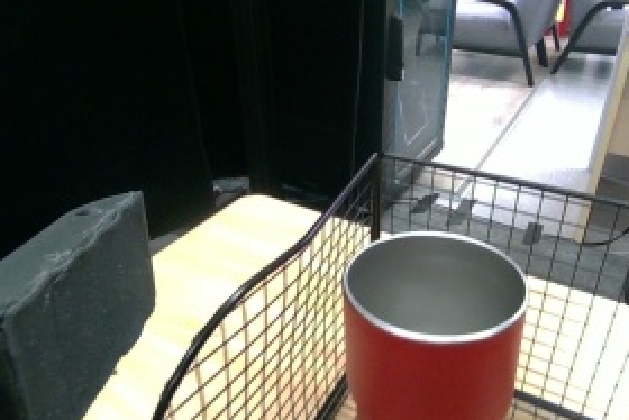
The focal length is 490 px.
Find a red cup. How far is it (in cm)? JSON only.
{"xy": [432, 284], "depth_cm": 26.9}
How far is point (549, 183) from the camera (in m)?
1.905
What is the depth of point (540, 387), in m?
0.343
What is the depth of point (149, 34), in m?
1.179
